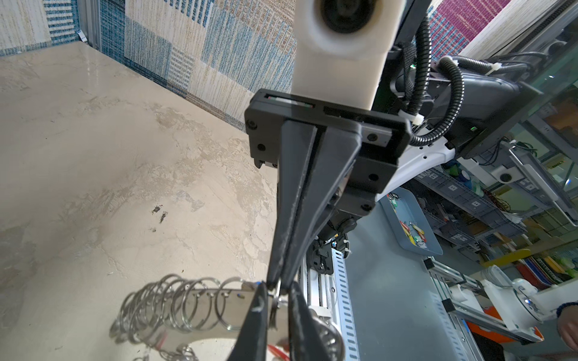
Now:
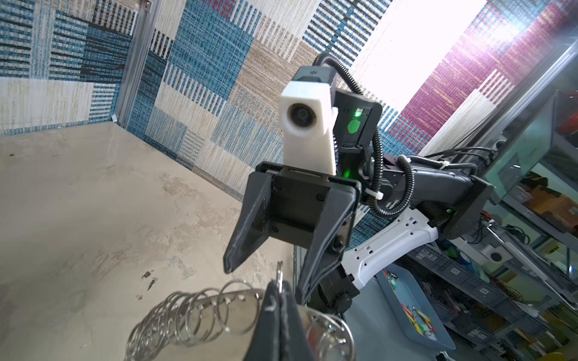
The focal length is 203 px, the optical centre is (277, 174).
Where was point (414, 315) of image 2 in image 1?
[409, 229]
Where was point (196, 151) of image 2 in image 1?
[186, 75]
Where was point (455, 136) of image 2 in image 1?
[499, 39]
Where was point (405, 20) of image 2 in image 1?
out of view
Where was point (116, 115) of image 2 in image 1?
[84, 32]
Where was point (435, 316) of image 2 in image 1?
[428, 229]
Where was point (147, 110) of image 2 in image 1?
[119, 23]
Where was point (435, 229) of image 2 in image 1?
[453, 151]
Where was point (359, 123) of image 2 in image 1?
moved
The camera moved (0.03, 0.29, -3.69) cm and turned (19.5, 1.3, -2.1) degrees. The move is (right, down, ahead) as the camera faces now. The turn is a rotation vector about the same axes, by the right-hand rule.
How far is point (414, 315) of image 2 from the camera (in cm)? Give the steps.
Match in image 1: (409, 229)
Lens distortion: small, but non-square pixels can throw off triangulation
Estimated depth ~ 71.9 cm
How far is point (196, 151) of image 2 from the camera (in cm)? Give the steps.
Match in image 1: (186, 75)
Lens distortion: small, but non-square pixels can throw off triangulation
Estimated depth ~ 73.7 cm
